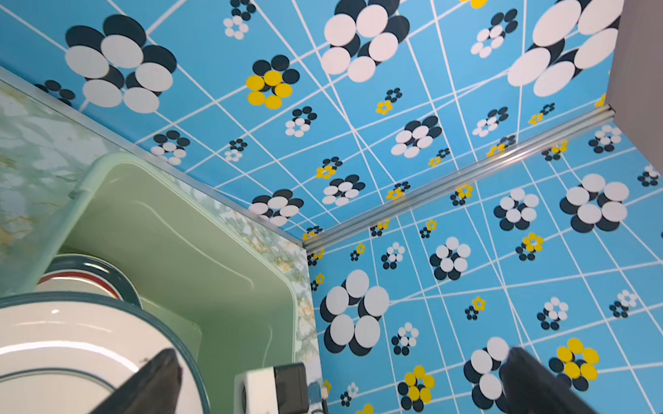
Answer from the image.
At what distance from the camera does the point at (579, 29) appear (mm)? 668mm
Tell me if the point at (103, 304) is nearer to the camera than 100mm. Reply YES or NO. NO
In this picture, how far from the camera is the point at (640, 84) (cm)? 71.8cm
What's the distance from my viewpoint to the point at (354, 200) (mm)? 1016mm
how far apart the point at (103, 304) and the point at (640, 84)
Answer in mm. 1028mm
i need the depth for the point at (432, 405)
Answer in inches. 32.9in
